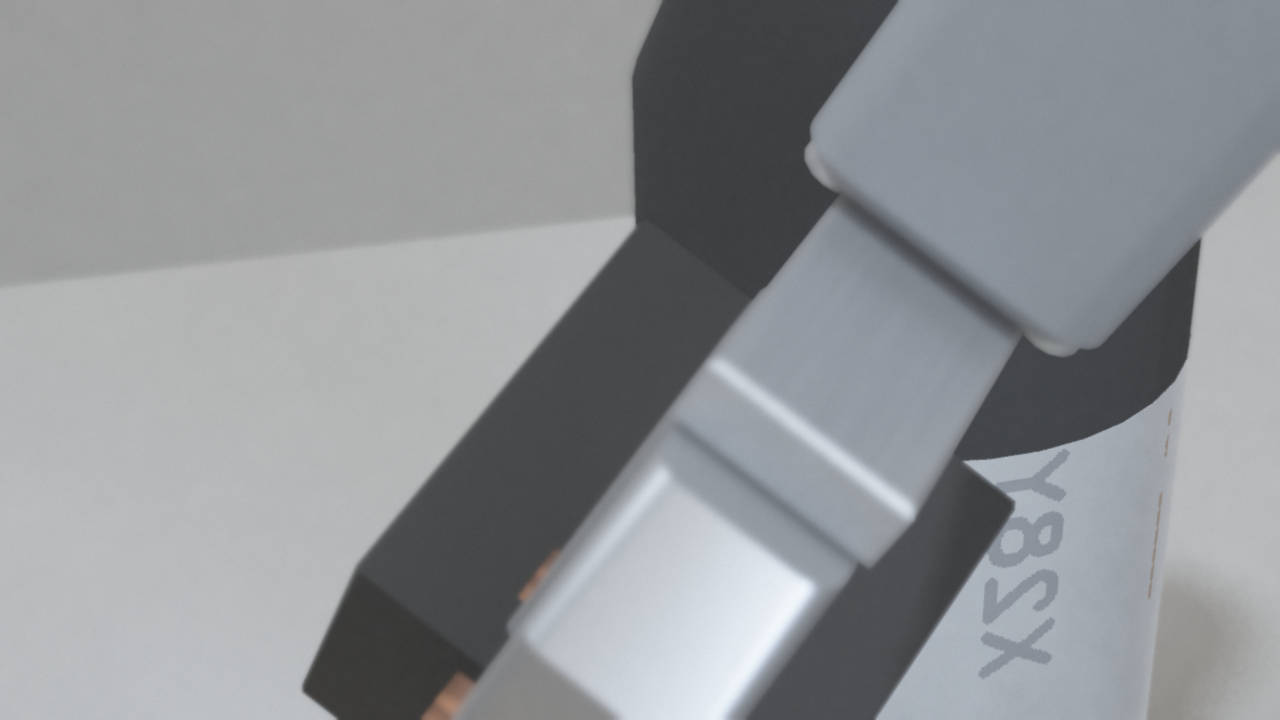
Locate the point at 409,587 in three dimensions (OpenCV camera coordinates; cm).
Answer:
(-1.9, 1.8, 18.5)

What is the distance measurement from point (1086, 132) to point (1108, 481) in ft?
0.524

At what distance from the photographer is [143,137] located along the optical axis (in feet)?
9.546

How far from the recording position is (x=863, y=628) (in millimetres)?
193

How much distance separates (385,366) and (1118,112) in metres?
0.475

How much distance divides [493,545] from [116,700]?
32.0 cm

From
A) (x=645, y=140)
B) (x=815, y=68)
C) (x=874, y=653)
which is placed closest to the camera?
(x=874, y=653)

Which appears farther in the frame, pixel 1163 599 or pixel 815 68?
pixel 1163 599

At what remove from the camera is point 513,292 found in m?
0.639

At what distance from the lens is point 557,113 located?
2.949 meters

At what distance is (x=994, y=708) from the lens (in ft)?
1.005

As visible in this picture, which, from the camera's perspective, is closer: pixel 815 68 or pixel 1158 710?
pixel 815 68

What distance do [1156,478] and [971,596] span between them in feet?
0.104

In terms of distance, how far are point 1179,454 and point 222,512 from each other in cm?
23.3

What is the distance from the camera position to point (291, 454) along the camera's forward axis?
56.9 centimetres

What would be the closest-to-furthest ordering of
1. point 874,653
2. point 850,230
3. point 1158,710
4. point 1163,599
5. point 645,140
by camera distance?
point 850,230
point 874,653
point 645,140
point 1158,710
point 1163,599

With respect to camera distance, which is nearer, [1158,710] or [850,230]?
[850,230]

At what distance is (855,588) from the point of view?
0.194m

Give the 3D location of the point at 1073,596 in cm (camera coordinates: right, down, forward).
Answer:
(5.7, 3.1, 30.2)

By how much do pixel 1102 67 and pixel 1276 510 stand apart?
0.421 meters

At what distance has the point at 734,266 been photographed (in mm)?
283

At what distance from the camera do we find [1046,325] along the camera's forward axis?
0.150 metres

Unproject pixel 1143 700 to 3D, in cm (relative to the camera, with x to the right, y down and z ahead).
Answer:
(7.3, 4.9, 33.2)
